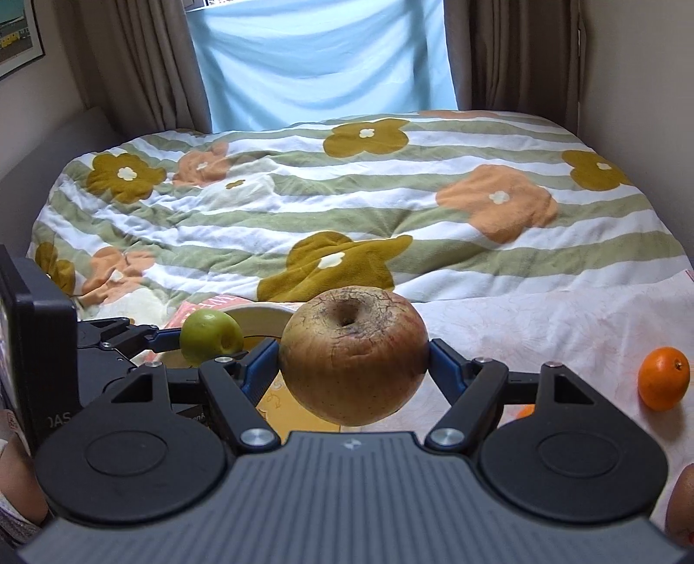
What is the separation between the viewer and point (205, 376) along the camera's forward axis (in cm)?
8.1

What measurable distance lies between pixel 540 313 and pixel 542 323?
0.016 meters

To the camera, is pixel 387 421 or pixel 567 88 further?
pixel 567 88

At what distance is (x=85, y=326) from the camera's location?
17.5 centimetres

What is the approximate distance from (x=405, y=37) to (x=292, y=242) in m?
1.049

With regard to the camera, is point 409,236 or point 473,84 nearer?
point 409,236

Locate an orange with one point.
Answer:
(664, 377)

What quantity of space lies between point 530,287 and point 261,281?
0.505 m

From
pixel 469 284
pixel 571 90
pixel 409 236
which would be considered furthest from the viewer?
pixel 571 90

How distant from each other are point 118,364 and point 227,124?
151.5 centimetres

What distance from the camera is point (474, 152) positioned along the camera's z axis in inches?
32.11

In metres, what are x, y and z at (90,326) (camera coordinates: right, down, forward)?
(-0.191, 0.044, 0.177)

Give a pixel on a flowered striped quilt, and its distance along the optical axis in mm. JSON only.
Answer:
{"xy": [347, 204], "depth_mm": 740}

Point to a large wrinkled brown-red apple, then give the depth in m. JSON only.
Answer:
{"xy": [353, 365], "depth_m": 0.112}

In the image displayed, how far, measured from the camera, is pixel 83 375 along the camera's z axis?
0.422 feet

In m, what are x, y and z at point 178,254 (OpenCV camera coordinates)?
(-0.434, -0.030, 0.734)

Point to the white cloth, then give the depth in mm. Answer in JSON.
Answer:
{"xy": [563, 322], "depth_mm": 255}

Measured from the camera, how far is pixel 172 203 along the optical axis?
2.920 ft

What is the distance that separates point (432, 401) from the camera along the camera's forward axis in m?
0.228

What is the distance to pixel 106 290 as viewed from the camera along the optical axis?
653 mm

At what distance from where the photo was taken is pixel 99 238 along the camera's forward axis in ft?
2.468

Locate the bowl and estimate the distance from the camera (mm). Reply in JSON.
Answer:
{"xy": [260, 313], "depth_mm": 276}
